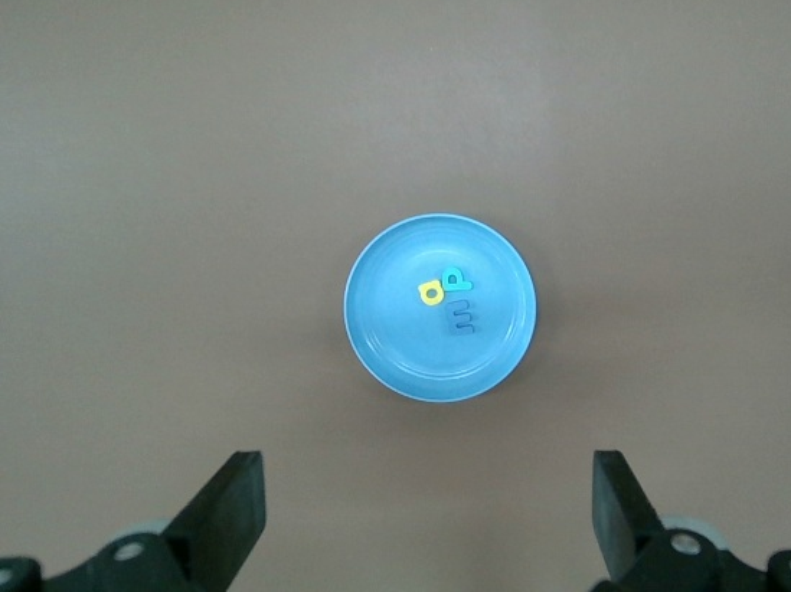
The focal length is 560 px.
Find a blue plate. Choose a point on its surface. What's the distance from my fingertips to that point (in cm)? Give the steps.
Where the fingertips would meet: pixel (430, 463), depth: about 16.4 cm
Blue plate: pixel (440, 310), depth: about 59.0 cm
Forward = object depth - fingertip depth = 59.0 - 16.4 = 42.6 cm
Right of the fingertips: about -1.6 cm
Down from the fingertips: about -0.1 cm
Total distance = sqrt(forward^2 + right^2 + down^2) = sqrt(42.6^2 + (-1.6)^2 + (-0.1)^2) = 42.6 cm
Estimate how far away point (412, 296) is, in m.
0.589
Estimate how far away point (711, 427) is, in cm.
60.9
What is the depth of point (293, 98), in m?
0.574
